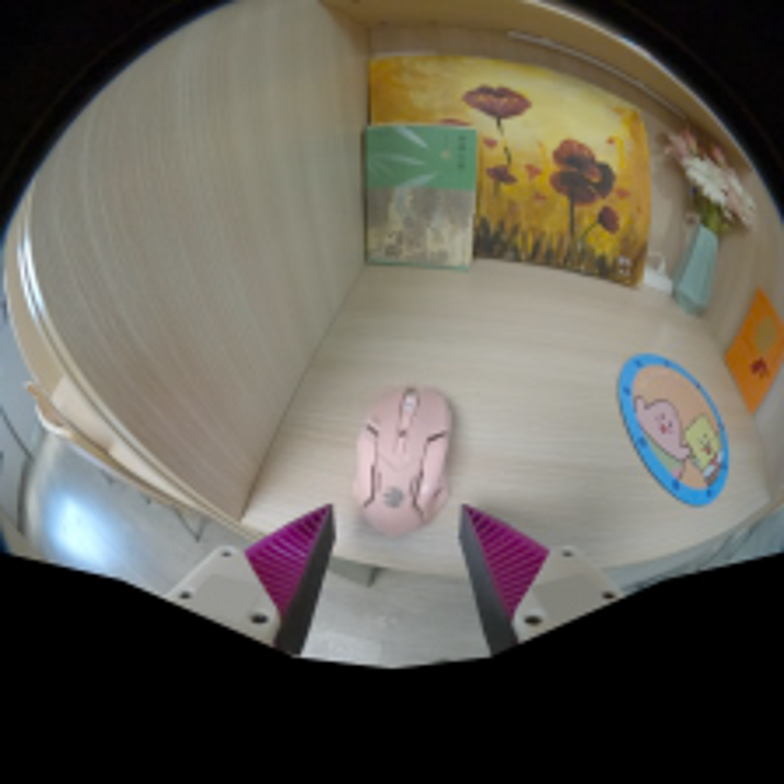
> If the image were spun a whole turn in its own plane, would the flower painting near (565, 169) lie to the right or left of the pink computer mouse?
Right
> Is the pink computer mouse's center x pixel coordinate greater than the flower painting's?
No
> With two side-by-side cameras at this spot, which would have the bigger pixel offset between views: the flower painting or the pink computer mouse?
The pink computer mouse
> Cropping slivers off the image's lower edge, which object is lost sooner, the flower painting or the pink computer mouse?
The pink computer mouse
